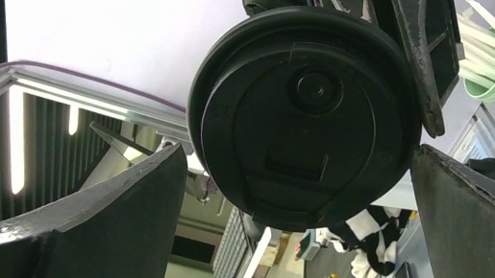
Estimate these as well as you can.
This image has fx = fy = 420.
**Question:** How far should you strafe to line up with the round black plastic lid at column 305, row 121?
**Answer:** Best guess: 0.3 centimeters right.

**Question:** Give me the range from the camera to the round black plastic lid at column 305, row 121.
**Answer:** It's about 14.3 centimeters away.

